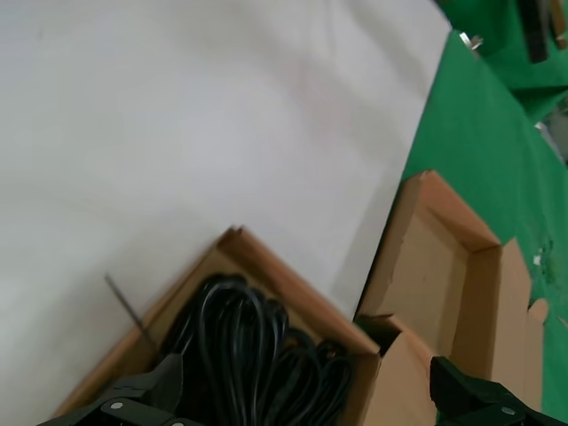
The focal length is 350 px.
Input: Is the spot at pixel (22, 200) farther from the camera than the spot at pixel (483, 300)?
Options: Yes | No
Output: No
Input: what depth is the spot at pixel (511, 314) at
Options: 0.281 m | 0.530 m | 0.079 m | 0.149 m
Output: 0.530 m
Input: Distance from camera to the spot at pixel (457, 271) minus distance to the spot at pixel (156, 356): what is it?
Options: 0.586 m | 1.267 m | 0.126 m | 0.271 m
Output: 0.271 m
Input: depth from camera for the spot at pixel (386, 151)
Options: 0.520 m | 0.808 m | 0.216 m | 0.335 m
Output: 0.520 m
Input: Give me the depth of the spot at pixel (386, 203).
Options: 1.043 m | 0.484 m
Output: 0.484 m
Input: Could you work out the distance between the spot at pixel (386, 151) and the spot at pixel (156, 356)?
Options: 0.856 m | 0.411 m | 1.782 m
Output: 0.411 m
